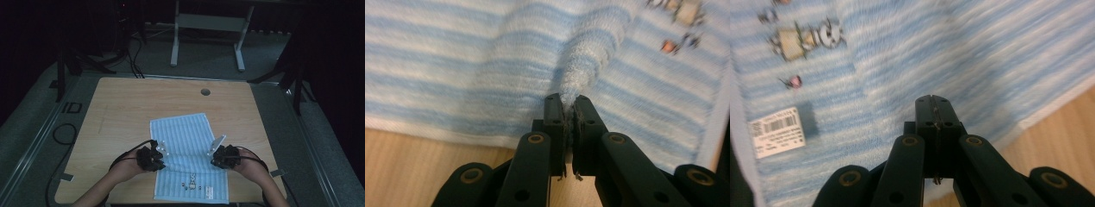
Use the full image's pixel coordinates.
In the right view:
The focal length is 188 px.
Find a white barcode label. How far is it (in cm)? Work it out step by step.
Pixel: (776, 131)
Opposite edges: (752, 139), (800, 125)
Apparent size = √((800 - 752)² + (139 - 125)²) = 50 px
Real size ≈ 3.4 cm
Depth = focal length · real size / apparent size = 188 · 3.4 / 50 = 12.8 cm
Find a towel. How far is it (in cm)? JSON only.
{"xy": [988, 52], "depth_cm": 14.2}
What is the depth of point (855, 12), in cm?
13.6
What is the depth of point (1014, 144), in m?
0.142
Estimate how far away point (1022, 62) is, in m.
0.143
